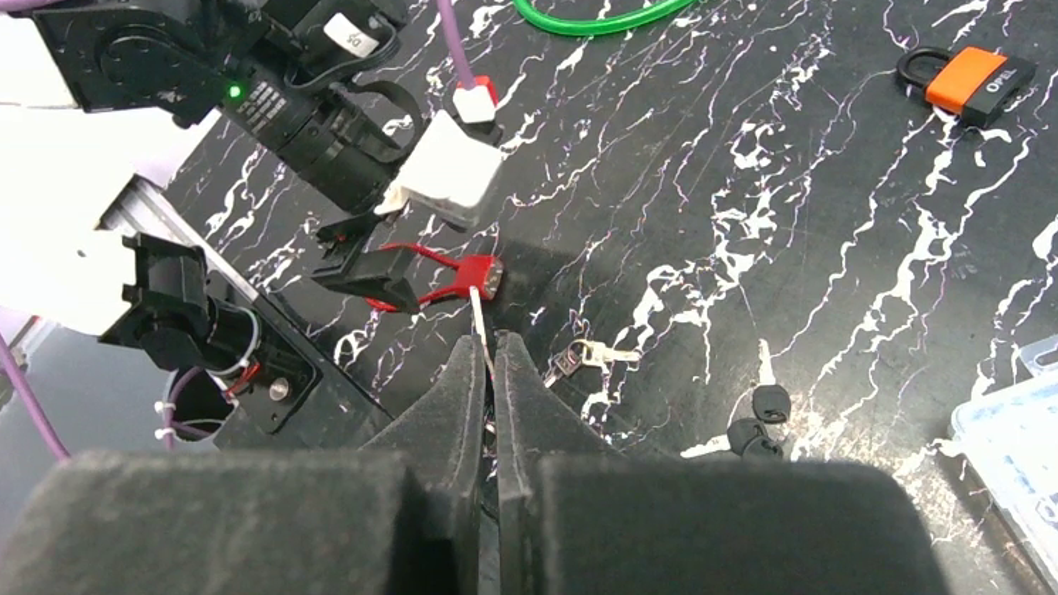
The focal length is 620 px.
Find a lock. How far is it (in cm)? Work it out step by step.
Pixel: (969, 81)
Edge pixels: (955, 112), (972, 46)
Size in pixels = √((972 − 955)² + (112 − 46)²) = 68 px
True size ≈ 4.6 cm
Depth = focal length × true size / size in pixels = 620 × 4.6 / 68 = 41.9 cm
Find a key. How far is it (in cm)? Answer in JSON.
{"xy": [771, 398], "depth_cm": 38.5}
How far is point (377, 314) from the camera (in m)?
0.536
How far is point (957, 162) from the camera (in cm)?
40.0
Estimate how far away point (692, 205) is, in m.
0.461
